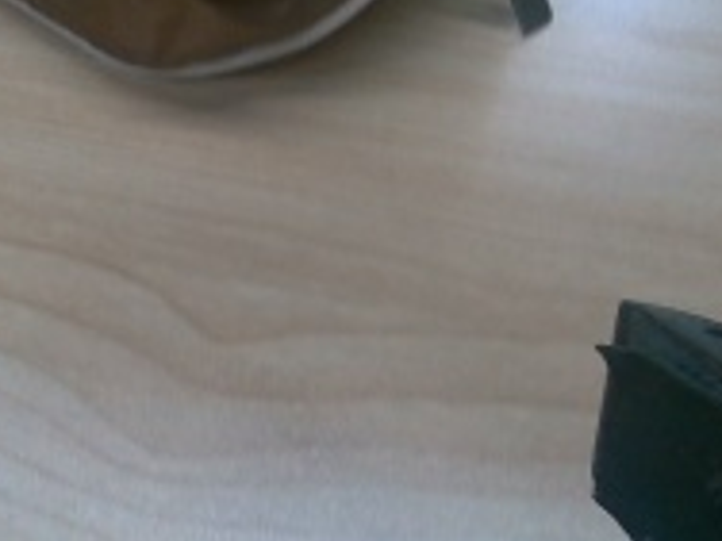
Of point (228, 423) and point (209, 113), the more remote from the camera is point (209, 113).
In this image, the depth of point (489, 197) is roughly 18.0 centimetres.
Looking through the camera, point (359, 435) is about 14.5 centimetres away.
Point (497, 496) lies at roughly 14.0 centimetres from the camera.
